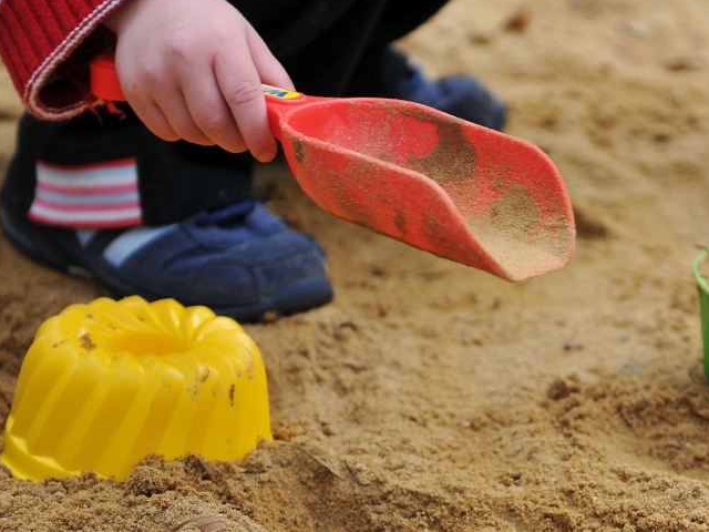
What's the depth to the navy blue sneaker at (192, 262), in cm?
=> 79.0cm
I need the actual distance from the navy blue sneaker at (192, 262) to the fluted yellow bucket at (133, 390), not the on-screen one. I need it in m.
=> 0.153m
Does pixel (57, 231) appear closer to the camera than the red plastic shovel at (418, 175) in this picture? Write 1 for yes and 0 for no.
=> 0
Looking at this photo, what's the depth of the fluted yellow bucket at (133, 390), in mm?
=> 646mm
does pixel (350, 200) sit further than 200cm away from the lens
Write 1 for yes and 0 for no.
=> 0
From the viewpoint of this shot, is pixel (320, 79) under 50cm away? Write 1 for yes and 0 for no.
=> 0
